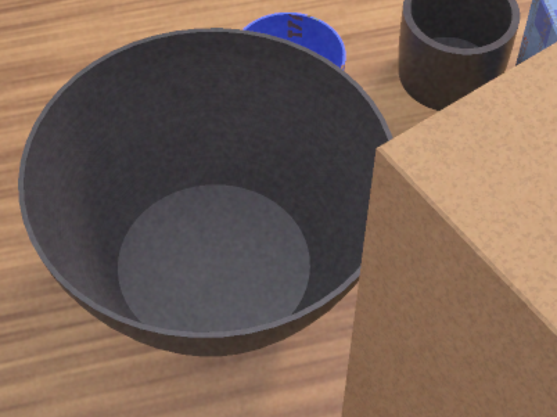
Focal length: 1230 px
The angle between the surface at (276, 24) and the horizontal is 89°.
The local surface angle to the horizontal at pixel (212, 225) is 0°.
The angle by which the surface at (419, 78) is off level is 87°.
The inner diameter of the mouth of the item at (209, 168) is 13 centimetres.
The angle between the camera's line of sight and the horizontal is 56°.
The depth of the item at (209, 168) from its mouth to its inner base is 6 centimetres.
